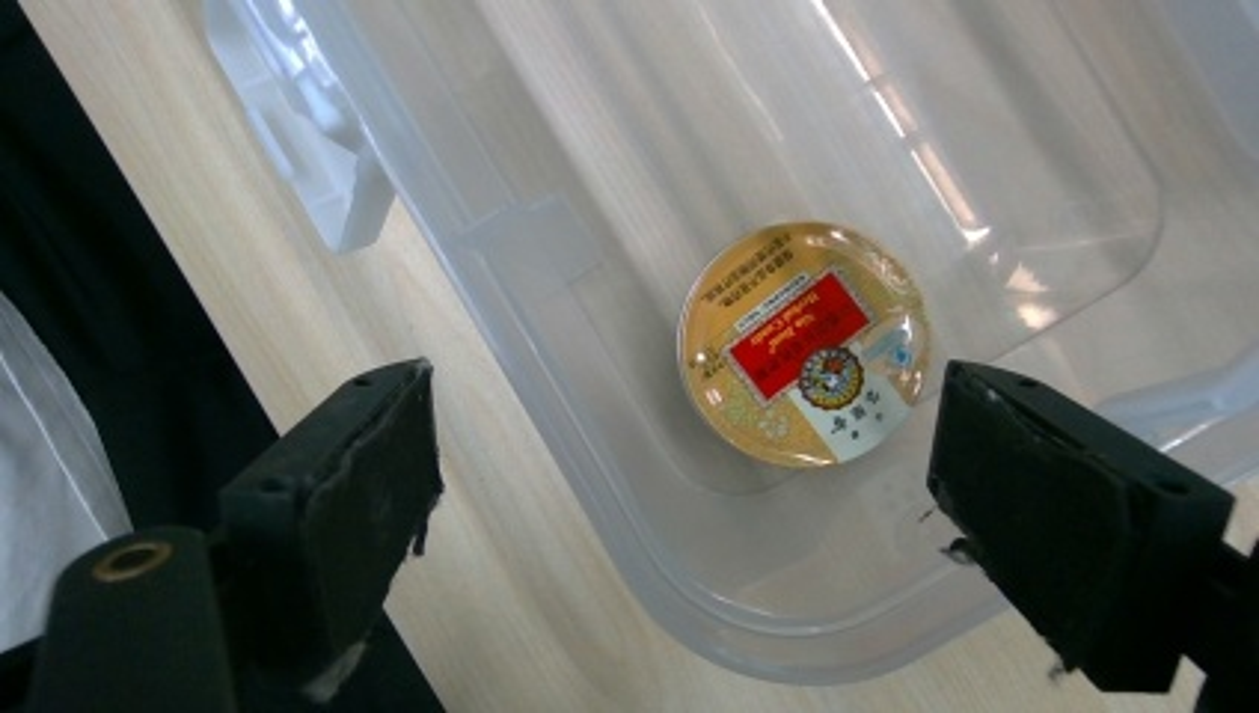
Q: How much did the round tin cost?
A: I can't tell from the photo.
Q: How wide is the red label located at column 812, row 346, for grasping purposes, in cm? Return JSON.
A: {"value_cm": 1.5}
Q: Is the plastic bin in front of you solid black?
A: No, the plastic bin is clear and see-through.
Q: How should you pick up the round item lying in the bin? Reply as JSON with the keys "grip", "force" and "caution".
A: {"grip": "close the jaws on opposite sides of its rim", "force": "gentle but firm", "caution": "avoid hitting the bin walls, and watch for slipping on the shiny surface"}
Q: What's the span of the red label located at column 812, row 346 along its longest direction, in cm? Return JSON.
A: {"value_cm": 3.7}
